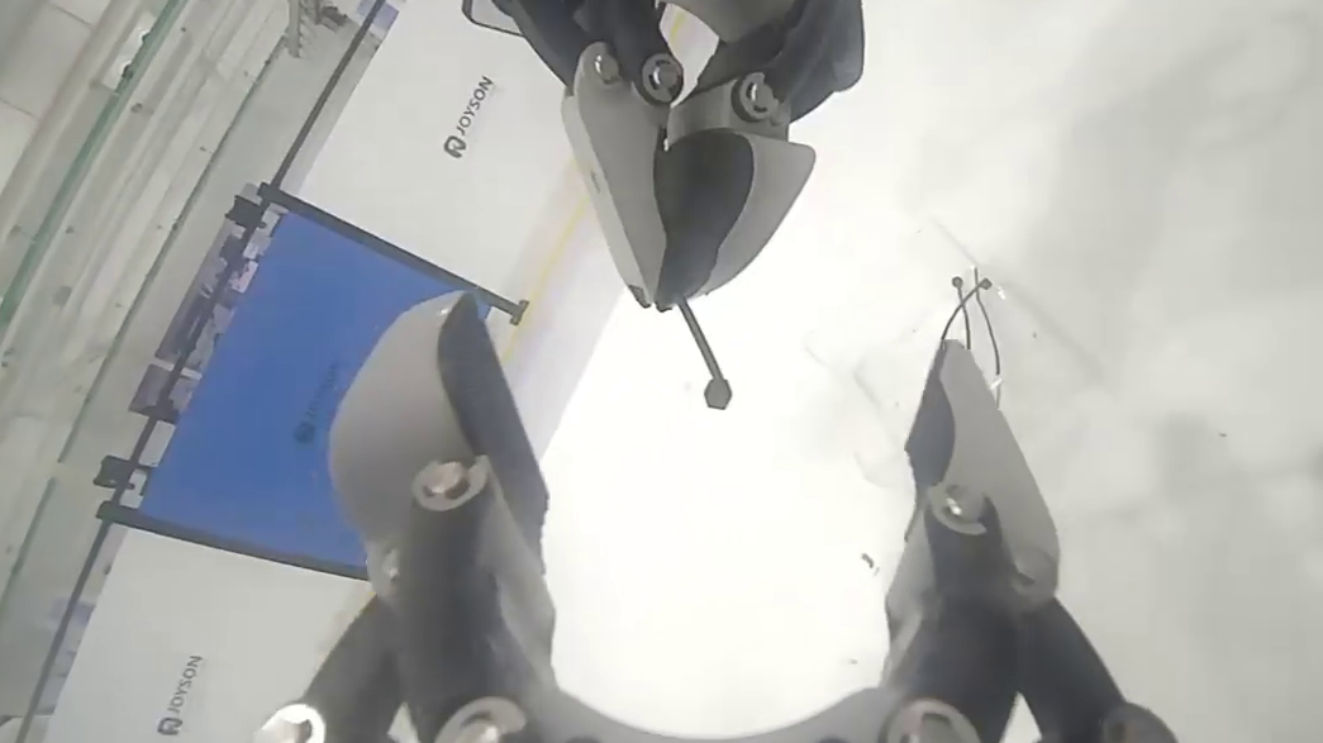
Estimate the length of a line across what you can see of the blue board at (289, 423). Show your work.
Real size ≈ 132.4 cm
Opposite edges: (248, 546), (352, 238)
Size in the image = √((352 − 248)² + (546 − 238)²) = 325 px
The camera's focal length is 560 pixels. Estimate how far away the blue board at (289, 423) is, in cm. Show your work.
Distance from the camera = focal length × real size ÷ size in the image = 560 × 132.4 ÷ 325 = 228.1 cm
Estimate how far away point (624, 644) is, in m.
0.390
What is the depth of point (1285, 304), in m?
0.195
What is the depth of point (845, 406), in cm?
33.2
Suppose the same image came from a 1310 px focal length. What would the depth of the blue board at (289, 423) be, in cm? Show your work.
Distance from the camera = focal length × real size ÷ size in the image = 1310 × 132.4 ÷ 325 = 533.7 cm
